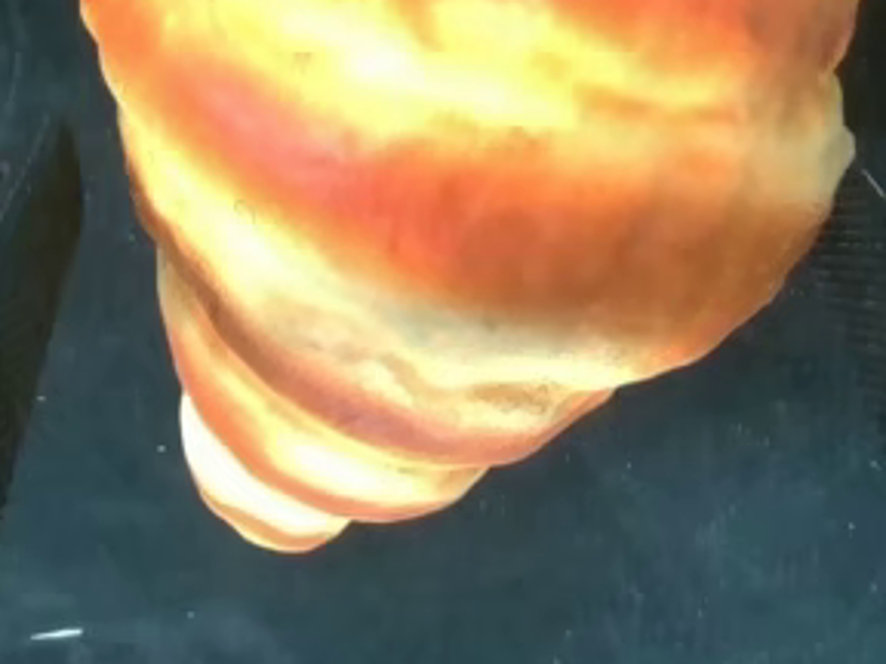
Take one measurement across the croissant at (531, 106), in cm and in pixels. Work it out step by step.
Actual size ≈ 7.1 cm
Endpoints: (118, 106), (841, 106)
Apparent size = 841 - 118 = 723 px
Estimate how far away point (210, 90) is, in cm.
8.7
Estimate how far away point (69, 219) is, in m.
0.123
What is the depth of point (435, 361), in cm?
9.6
